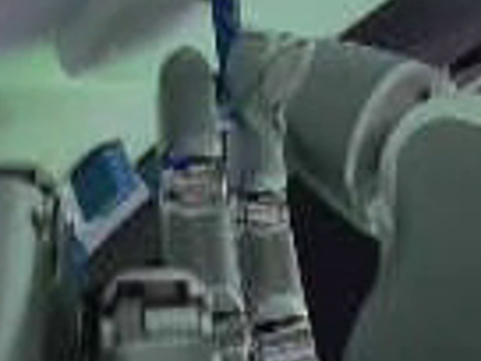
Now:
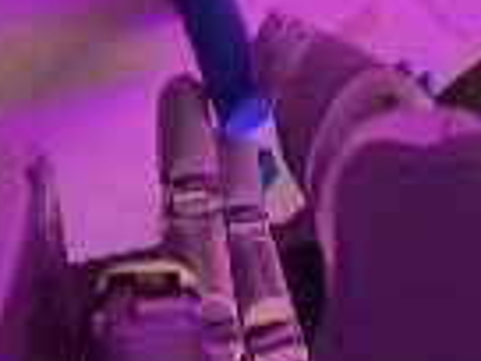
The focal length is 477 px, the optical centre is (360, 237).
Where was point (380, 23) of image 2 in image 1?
[27, 117]
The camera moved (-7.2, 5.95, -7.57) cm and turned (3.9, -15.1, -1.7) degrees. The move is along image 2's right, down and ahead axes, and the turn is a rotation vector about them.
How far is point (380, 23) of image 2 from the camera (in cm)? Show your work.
Same point in image 1: (27, 117)
Lens distortion: too large to triangulate
Depth by eye ≈ 21.7 cm
